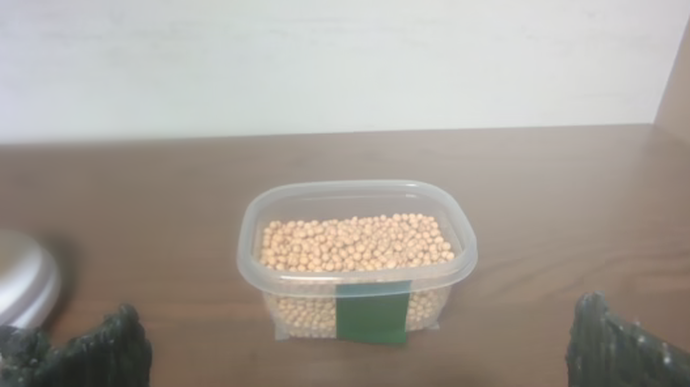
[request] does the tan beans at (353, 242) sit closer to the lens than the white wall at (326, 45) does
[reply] yes
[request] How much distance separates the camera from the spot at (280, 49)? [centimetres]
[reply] 55.1 cm
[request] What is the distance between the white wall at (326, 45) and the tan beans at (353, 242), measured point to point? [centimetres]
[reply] 33.9 cm
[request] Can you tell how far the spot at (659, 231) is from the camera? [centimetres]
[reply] 41.0 cm
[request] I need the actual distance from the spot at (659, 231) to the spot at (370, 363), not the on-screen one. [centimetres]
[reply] 32.7 cm
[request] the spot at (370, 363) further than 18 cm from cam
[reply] yes
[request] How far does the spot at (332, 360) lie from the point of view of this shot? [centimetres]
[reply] 28.5 cm
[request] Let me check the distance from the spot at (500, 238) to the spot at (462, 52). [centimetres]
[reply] 29.0 cm
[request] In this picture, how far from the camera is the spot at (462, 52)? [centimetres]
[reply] 57.5 cm
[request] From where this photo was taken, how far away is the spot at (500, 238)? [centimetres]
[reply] 40.3 cm
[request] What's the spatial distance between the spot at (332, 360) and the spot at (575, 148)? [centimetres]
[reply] 46.9 cm
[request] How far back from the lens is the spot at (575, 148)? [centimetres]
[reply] 57.6 cm
